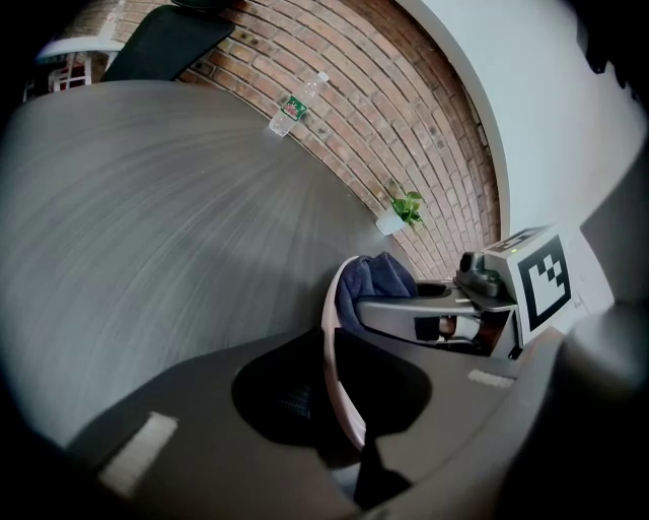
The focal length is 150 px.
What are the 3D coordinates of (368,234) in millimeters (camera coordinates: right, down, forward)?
(123, -66, 447)

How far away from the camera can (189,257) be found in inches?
3.27

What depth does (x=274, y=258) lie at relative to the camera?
141mm

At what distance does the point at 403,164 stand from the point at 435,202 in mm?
290

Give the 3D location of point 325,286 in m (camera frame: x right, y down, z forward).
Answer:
(-0.003, 0.035, 0.172)

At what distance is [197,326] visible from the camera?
0.068 metres

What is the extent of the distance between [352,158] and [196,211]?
61.7 cm

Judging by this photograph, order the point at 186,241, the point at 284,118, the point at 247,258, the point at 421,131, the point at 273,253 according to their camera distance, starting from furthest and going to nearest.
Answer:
the point at 421,131, the point at 284,118, the point at 273,253, the point at 247,258, the point at 186,241

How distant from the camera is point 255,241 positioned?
5.28 inches

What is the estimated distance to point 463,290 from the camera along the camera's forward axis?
0.376ft

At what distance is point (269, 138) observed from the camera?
0.314 metres

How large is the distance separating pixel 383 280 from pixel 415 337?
0.185ft

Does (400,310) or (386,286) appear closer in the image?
(400,310)

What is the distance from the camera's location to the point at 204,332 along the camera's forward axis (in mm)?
69

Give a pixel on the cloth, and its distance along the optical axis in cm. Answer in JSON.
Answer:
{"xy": [377, 283], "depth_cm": 13.9}

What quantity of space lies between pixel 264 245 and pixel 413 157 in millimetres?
715

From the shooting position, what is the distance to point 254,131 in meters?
0.275

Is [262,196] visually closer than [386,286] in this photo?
No
